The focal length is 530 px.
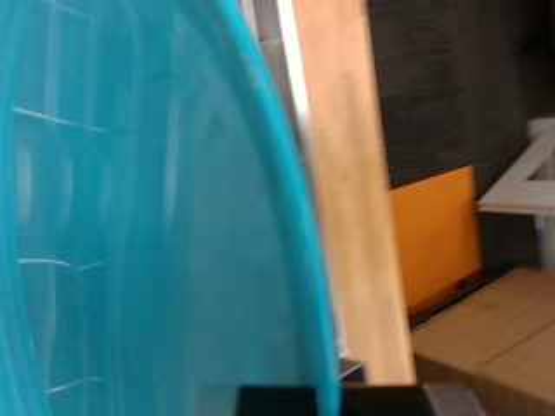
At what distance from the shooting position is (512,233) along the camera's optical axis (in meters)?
1.792

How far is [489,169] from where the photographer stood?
5.621 ft

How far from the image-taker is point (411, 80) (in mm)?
1502

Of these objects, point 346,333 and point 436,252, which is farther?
point 436,252

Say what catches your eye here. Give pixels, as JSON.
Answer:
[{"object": "plate", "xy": [139, 226]}]

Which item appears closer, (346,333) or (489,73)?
(346,333)

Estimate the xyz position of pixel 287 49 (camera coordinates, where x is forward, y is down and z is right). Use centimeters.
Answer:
(34.6, -10.3, 0.0)

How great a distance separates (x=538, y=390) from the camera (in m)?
1.109

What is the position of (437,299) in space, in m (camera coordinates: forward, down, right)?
(1.615, 0.279, 0.459)

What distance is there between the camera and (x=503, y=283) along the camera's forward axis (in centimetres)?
157.7

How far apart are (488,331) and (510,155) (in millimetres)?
683

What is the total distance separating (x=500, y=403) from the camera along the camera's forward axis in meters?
1.176

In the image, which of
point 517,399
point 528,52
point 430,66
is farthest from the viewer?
point 528,52

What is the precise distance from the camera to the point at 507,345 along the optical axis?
1274 mm

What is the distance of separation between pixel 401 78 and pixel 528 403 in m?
0.869

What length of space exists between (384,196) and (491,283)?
1199mm

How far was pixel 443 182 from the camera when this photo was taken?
1600 mm

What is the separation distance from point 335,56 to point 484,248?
4.572 feet
